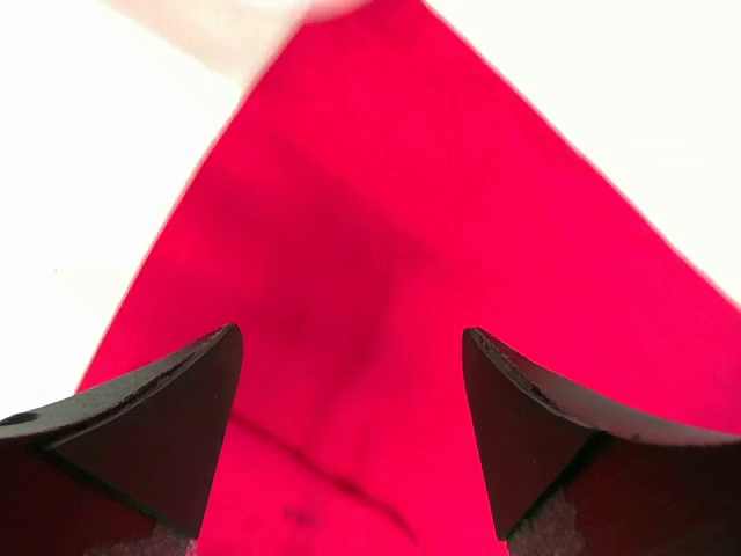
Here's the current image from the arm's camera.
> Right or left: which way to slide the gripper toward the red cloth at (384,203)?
right
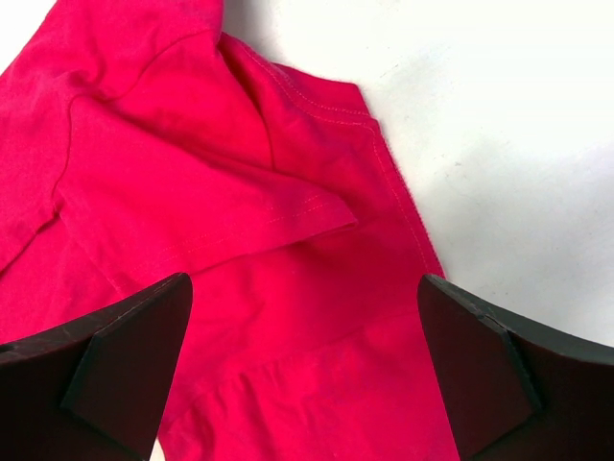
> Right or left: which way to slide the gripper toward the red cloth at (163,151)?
left
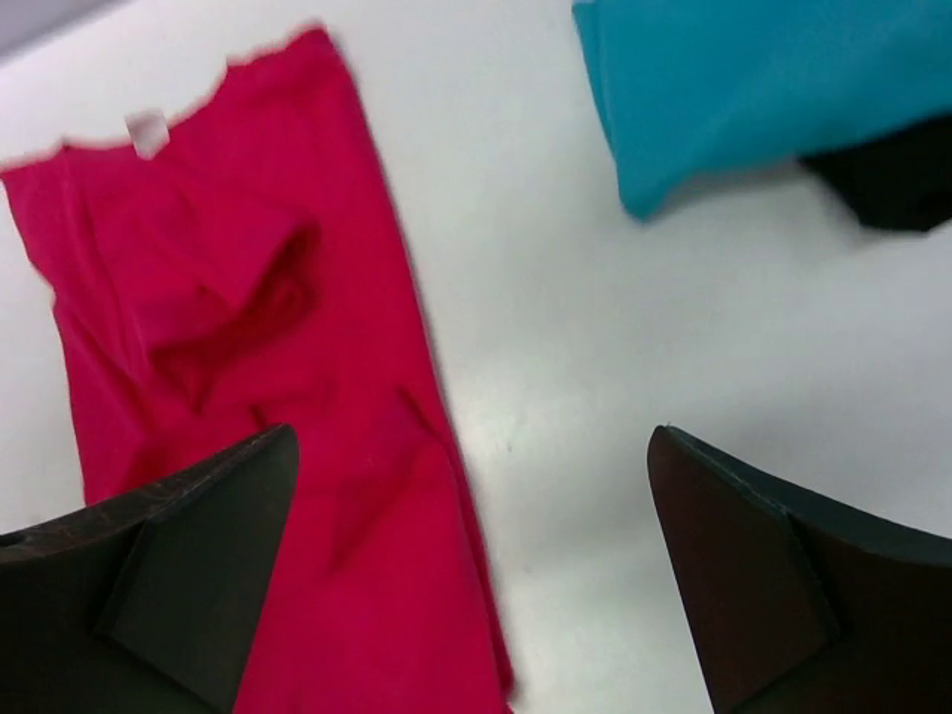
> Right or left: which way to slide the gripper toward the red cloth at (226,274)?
left
